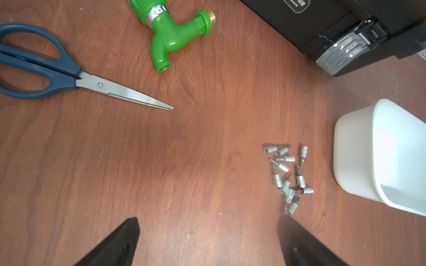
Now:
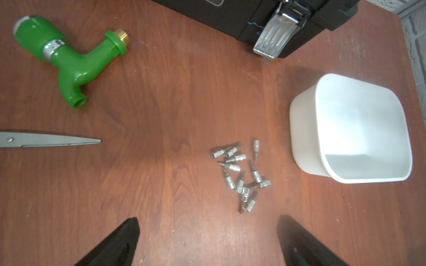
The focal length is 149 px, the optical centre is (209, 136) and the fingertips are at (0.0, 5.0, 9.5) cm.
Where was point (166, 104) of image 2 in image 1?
[232, 91]
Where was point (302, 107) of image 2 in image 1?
[354, 125]
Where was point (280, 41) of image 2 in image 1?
[344, 58]
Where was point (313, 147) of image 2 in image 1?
[364, 165]
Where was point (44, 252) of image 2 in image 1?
[106, 202]
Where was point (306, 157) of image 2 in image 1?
[351, 175]
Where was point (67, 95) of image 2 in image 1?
[157, 58]
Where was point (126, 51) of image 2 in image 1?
[209, 33]
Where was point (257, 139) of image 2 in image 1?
[305, 145]
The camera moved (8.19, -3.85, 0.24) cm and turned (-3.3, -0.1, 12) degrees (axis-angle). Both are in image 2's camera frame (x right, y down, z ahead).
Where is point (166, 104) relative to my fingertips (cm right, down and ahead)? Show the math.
Same point in image 1: (232, 91)
Lens distortion: small
Without the rotation = (232, 91) rotated by (3.3, 0.1, -12) degrees = (222, 78)
Parallax in x = 222 - 166 = 56 px
Pixels from centre = 222 - 209 = 13 px
Depth = (focal length × move right - pixels from centre × move ahead) / parallax = (149 × 8.19 - 13 × 0.24) / 56 = (1220.31 - 3.12) / 56 = 1217.19 / 56 = 21.7 cm
Right of the camera ≈ -6.3 cm
Down from the camera ≈ -4.5 cm
From the fingertips = (right, down, depth) - fingertips = (-6.3, -4.5, 21.7) - (0.0, 5.0, 9.5) = (-6.3, -9.5, 12.2) cm
Between the fingers? no
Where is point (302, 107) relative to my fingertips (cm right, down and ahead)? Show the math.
Same point in image 1: (354, 125)
Lens distortion: small
Without the rotation = (354, 125) rotated by (3.3, 0.1, -12) degrees = (350, 86)
Parallax in x = 350 - 302 = 48 px
Pixels from centre = 350 - 209 = 141 px
Depth = (focal length × move right - pixels from centre × move ahead) / parallax = (149 × 8.19 - 141 × 0.24) / 48 = (1220.31 - 33.84) / 48 = 1186.47 / 48 = 24.7 cm
Right of the camera ≈ 15.4 cm
Down from the camera ≈ -4.6 cm
From the fingertips = (right, down, depth) - fingertips = (15.4, -4.6, 24.7) - (0.0, 5.0, 9.5) = (15.4, -9.6, 15.2) cm
Between the fingers? no
